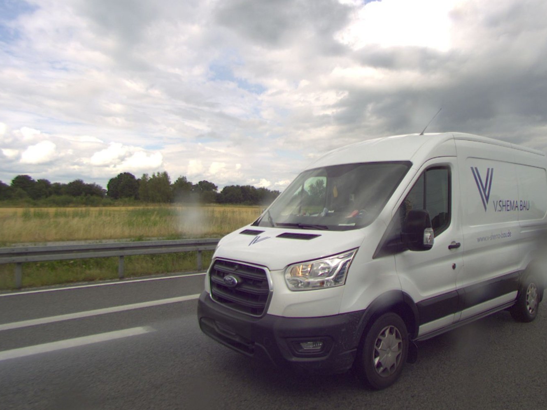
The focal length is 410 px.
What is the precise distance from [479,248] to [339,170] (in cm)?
181

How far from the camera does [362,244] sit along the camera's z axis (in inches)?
135

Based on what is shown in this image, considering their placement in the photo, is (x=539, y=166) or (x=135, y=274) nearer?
(x=539, y=166)

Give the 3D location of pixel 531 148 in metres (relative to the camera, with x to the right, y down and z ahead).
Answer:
(3.64, -0.77, 5.58)

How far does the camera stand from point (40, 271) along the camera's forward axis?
34.0 feet

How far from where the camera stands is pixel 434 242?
11.9 ft

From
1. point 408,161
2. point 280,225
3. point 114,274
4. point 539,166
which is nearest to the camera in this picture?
point 408,161

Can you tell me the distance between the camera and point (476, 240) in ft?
14.2

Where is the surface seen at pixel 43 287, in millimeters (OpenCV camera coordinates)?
(-4422, 1542, 8122)

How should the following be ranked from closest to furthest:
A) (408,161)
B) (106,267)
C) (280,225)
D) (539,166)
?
(408,161)
(280,225)
(539,166)
(106,267)

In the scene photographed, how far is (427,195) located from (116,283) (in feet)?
21.6

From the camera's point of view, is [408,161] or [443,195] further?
[443,195]

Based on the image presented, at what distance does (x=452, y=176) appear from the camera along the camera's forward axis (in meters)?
4.40

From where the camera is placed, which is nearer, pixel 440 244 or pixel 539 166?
pixel 440 244

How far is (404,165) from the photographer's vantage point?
4.27 metres

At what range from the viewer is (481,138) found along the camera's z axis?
463cm

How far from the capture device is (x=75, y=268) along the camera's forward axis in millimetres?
10425

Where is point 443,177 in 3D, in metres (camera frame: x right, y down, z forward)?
(1.93, -0.30, 4.56)

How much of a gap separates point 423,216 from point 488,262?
4.86 feet

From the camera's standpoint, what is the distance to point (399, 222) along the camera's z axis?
3646 millimetres

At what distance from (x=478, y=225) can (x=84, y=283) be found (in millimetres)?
7484

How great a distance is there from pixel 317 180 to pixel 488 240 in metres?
2.15

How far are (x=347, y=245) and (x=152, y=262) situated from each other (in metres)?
8.23
